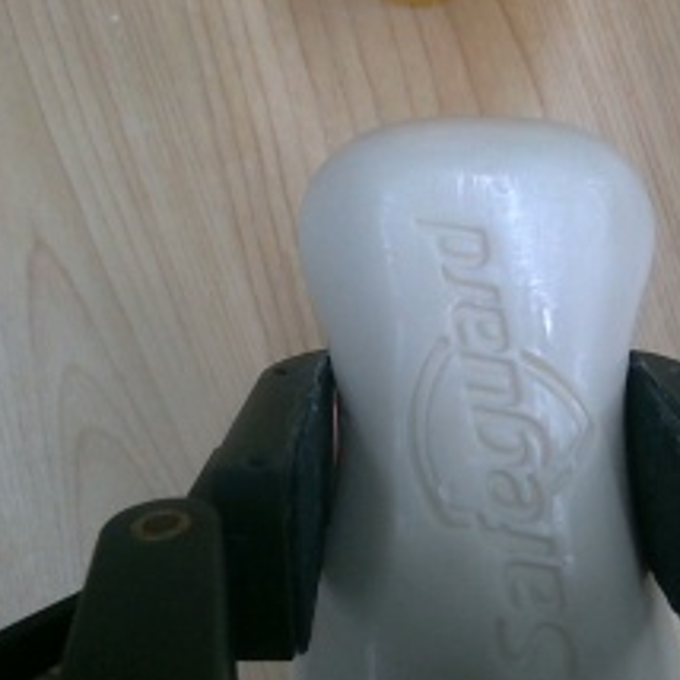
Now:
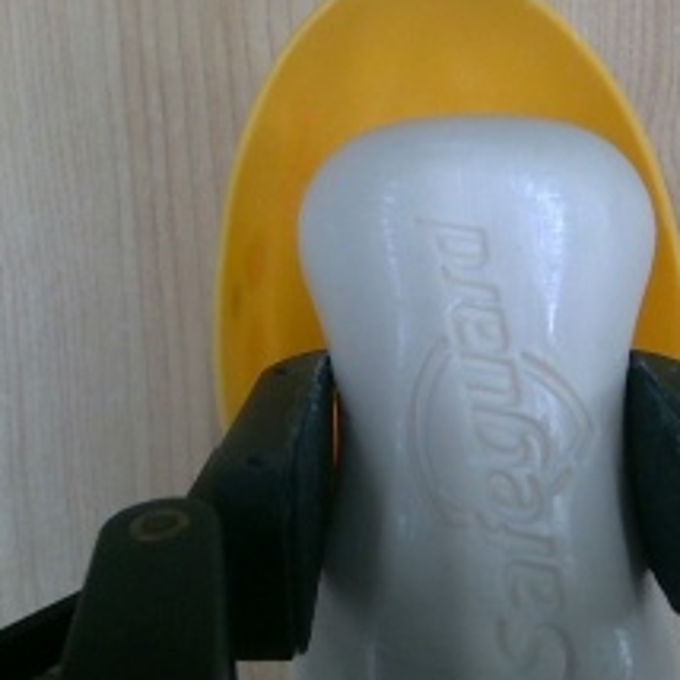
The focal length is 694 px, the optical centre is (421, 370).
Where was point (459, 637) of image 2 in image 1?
moved
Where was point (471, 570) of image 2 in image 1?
moved
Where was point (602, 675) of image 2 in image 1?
moved
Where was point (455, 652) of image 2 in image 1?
moved
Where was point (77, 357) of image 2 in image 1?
out of view
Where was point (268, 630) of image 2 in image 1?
on the gripper
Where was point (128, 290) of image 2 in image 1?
out of view
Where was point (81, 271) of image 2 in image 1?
out of view
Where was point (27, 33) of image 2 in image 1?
out of view
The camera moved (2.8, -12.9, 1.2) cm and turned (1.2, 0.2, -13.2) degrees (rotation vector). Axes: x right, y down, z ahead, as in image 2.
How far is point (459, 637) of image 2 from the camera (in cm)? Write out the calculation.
Match in image 1: it moved, so can't triangulate
Depth ≈ 7.2 cm
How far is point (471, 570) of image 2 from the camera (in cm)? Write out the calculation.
Match in image 1: it moved, so can't triangulate
Depth ≈ 7.2 cm
